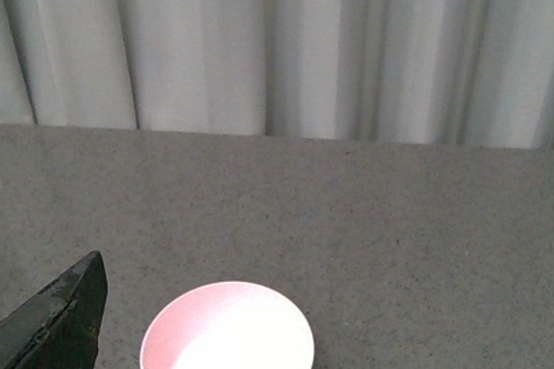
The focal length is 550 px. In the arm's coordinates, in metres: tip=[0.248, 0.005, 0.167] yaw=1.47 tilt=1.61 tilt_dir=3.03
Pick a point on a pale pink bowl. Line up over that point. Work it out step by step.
Pale pink bowl: pixel (227, 364)
Where the gripper would land: below the image
Offset right in the image: about -0.052 m
Offset up in the image: about 0.220 m
Image right, in the arm's axes = (cos(yaw), sin(yaw)) = (cos(1.47), sin(1.47)) = (0.101, 0.995)
Image up, in the arm's axes = (-sin(yaw), cos(yaw)) = (-0.995, 0.101)
Move = offset right * image right + offset up * image up = -0.052 * (0.101, 0.995) + 0.220 * (-0.995, 0.101) = (-0.224, -0.030) m
Target = tip + move = (0.248, 0.005) + (-0.224, -0.030) = (0.024, -0.025) m
Length of the move = sqrt((-0.224)^2 + (-0.030)^2) = 0.226 m
Lined up already (within 0.02 m)? 0.226 >= 0.02, so no
